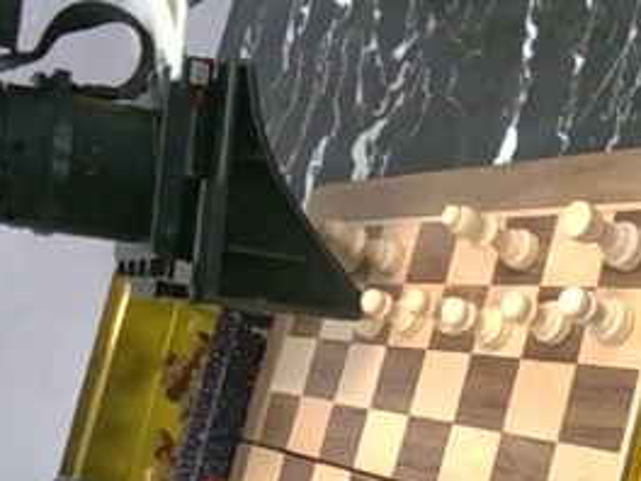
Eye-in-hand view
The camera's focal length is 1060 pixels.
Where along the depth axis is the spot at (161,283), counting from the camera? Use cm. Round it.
43 cm

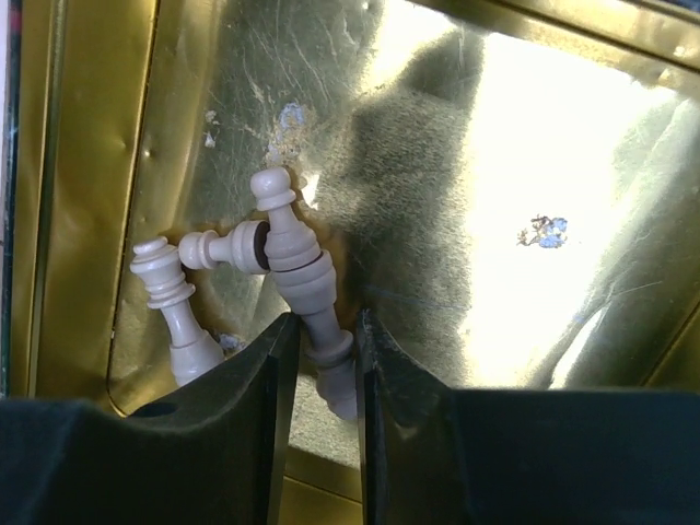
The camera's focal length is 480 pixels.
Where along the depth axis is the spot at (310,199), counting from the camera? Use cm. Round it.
14 cm

